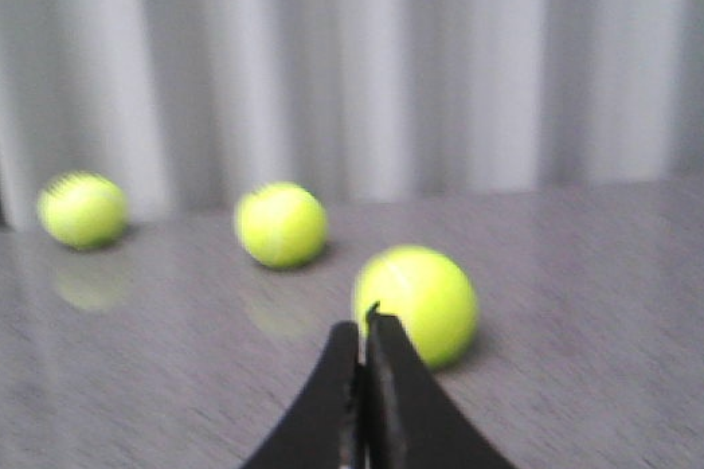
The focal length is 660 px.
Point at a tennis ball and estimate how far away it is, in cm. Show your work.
Pixel: (417, 282)
Edges: (360, 272), (474, 329)
Apparent size = √((474 - 360)² + (329 - 272)²) = 127 px
Physical size ≈ 7.2 cm
Depth = focal length × physical size / apparent size = 660 × 7.2 / 127 = 37.4 cm
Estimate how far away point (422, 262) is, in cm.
36.6
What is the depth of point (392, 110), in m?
0.665
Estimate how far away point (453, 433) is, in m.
0.077
